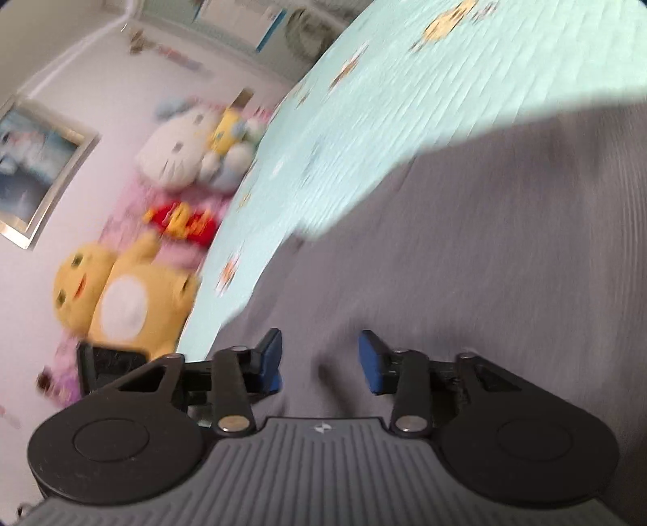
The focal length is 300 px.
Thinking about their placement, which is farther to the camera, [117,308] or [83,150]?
[83,150]

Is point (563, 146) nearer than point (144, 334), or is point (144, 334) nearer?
point (563, 146)

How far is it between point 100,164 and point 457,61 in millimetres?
1734

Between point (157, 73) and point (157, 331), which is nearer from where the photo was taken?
point (157, 331)

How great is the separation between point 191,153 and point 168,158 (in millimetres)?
109

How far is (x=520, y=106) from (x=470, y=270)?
106mm

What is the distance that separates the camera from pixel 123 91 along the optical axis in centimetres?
136.2

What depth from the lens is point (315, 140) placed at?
0.468 m

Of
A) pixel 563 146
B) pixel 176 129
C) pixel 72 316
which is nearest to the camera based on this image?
pixel 563 146

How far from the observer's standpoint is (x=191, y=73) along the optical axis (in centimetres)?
166.1

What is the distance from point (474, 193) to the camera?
0.432 feet

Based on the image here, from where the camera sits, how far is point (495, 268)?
0.351ft

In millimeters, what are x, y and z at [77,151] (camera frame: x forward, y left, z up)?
(1158, 1378, 634)

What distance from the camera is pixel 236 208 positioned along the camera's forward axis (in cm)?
95.4

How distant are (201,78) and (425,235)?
7.298ft

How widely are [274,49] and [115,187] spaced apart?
1505 millimetres

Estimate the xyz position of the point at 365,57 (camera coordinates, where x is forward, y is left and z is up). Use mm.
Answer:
(453, -74, 379)

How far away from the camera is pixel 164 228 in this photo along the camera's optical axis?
3.741 feet

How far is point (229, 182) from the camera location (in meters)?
1.250

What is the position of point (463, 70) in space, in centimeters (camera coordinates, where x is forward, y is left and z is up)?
(19.0, -11.3, 16.0)

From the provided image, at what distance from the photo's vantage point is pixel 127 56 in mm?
1393

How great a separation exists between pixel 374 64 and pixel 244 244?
40.8cm

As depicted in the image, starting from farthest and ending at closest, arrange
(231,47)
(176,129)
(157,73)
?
(231,47) → (157,73) → (176,129)
